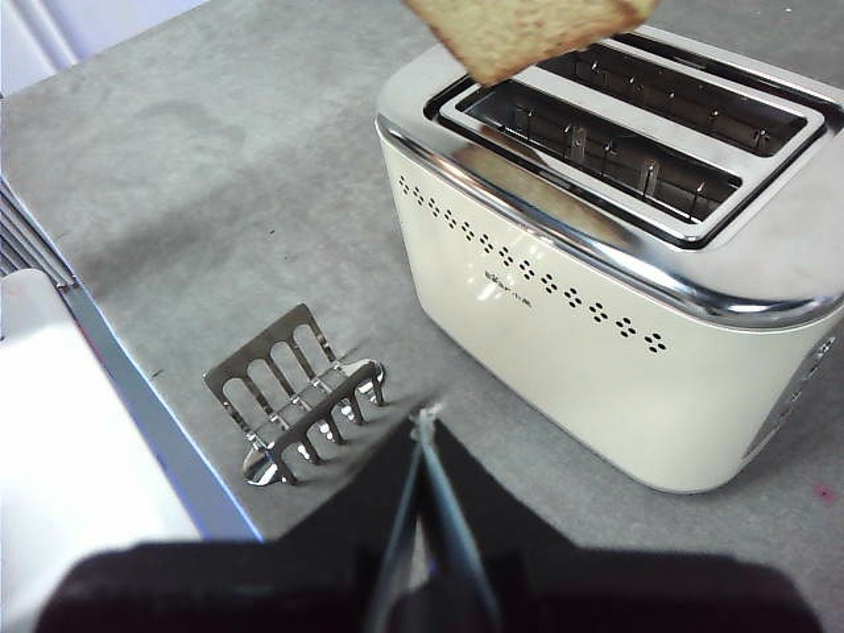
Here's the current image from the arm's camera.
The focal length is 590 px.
Left/right direction to push the toaster at (623, 216) to the bread at (496, 36): left.
Sliding the toaster at (623, 216) over to the bread at (496, 36) would move it in the image in this vertical direction: up.
